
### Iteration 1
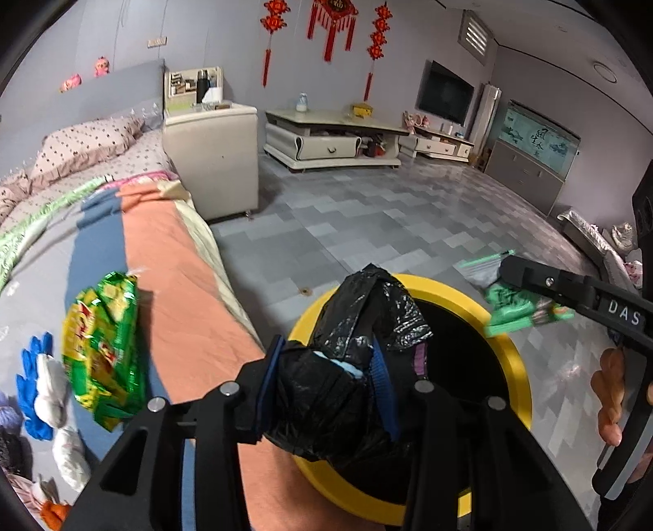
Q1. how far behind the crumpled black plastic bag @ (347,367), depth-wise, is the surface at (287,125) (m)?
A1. approx. 1.7 m

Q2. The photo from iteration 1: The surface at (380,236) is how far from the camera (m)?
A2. approx. 1.4 m

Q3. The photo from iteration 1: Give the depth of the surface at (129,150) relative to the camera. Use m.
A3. approx. 0.9 m


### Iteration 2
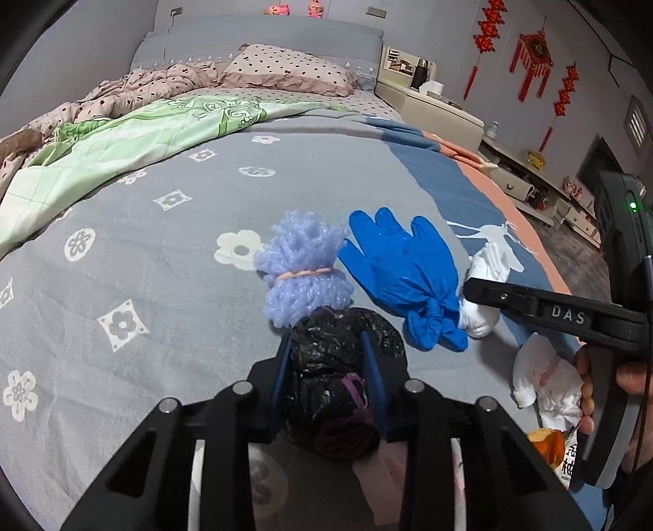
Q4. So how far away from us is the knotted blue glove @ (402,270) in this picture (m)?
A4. approx. 0.2 m

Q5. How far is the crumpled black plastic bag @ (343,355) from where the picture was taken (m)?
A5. approx. 0.1 m

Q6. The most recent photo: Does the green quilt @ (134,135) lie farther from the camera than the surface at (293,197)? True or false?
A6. true

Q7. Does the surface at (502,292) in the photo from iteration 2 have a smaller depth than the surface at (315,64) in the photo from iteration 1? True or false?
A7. true

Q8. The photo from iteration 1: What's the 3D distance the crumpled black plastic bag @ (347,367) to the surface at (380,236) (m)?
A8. approx. 1.3 m

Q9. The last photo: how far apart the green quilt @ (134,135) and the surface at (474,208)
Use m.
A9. approx. 0.6 m

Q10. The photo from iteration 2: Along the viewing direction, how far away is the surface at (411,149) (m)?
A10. approx. 0.4 m

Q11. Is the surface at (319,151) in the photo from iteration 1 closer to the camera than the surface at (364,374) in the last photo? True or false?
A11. false

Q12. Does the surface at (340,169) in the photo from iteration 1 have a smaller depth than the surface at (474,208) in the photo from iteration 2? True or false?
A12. false

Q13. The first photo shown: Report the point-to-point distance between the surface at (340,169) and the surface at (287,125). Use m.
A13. approx. 0.6 m

